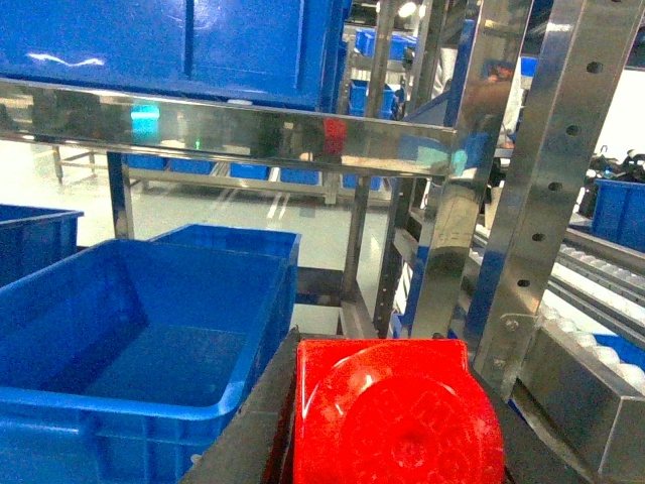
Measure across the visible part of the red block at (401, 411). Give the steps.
Real size ≈ 3.2 cm
Edge pixels: (296, 411), (493, 411)
Size in the image = 493 - 296 = 197 px
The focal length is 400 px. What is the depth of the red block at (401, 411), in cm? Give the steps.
Distance from the camera = focal length × real size / size in the image = 400 × 3.2 / 197 = 6.5 cm
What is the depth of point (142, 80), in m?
0.36
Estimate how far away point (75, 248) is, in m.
1.15
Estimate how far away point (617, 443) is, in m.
0.32
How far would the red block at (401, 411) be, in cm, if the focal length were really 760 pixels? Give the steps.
Distance from the camera = focal length × real size / size in the image = 760 × 3.2 / 197 = 12.3 cm
